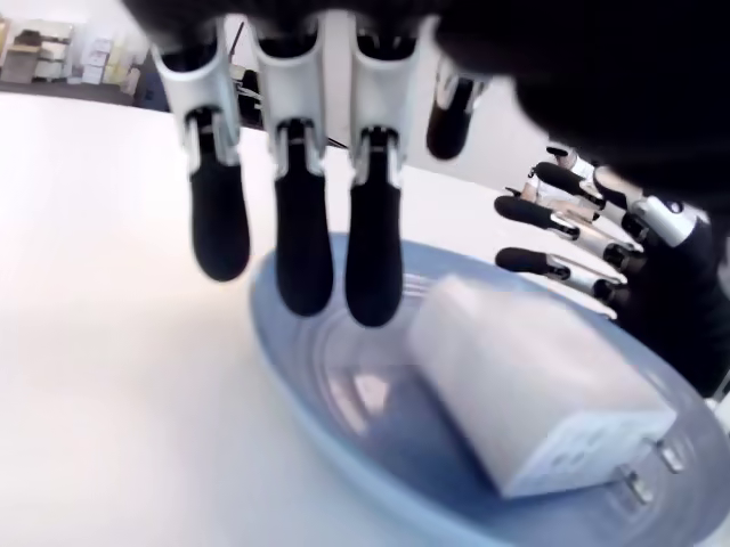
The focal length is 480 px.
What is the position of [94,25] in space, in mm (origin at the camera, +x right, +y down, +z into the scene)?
(-3299, -3022, 4283)

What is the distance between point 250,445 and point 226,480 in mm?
14

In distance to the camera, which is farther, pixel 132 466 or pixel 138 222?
pixel 138 222

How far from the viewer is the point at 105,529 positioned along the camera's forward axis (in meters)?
0.063

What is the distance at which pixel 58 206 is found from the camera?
174 mm

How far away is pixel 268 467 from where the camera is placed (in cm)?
9.5

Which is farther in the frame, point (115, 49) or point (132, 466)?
point (115, 49)

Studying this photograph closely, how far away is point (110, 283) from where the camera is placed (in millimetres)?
140

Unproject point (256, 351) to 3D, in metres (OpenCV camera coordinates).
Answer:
(-0.032, 0.023, 0.137)

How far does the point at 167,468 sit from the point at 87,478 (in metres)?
0.018

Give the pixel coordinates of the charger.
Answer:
(525, 400)

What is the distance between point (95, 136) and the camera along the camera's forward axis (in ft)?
0.980

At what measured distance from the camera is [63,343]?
104mm

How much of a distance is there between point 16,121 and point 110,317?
0.280 meters

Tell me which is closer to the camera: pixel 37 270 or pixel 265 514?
pixel 265 514

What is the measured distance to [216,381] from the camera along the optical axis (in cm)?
11.7

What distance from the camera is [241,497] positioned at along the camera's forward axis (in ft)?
0.277
